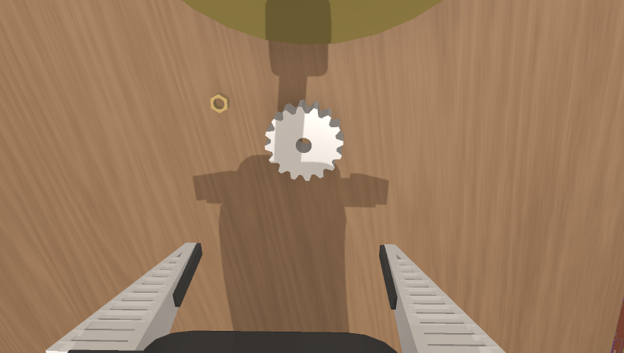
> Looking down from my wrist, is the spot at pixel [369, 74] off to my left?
Nope.
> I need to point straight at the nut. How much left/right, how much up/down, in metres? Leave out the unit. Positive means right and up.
[-0.049, 0.028]
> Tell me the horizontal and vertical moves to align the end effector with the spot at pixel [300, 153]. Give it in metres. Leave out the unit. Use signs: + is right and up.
[0.001, 0.004]
